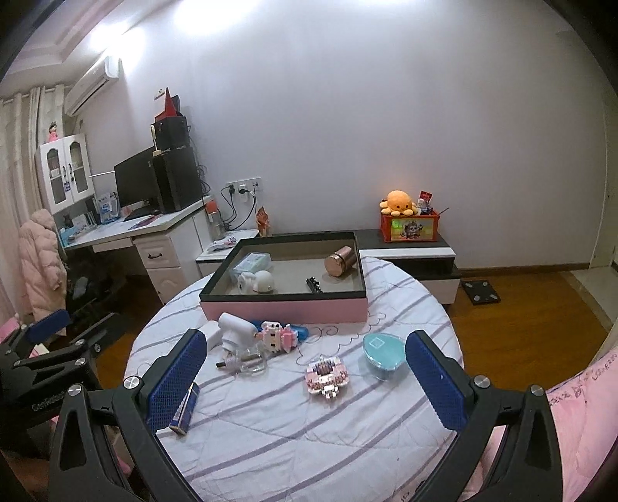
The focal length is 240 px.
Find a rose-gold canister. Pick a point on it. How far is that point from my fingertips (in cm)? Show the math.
Where the fingertips would meet: at (306, 330), depth ~ 12.9 cm
Rose-gold canister: at (340, 262), depth ~ 46.4 cm
Forward = object depth - fingertip depth = 46.4 - 12.9 = 33.5 cm
Right of the fingertips ~ 6.8 cm
Down from the fingertips ~ -4.1 cm
Distance = sqrt(forward**2 + right**2 + down**2) = sqrt(33.5**2 + 6.8**2 + (-4.1)**2) = 34.4 cm
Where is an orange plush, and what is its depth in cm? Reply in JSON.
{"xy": [398, 202], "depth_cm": 118.8}
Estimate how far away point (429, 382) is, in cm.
8.0
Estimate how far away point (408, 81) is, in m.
0.994
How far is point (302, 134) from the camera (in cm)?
126.5
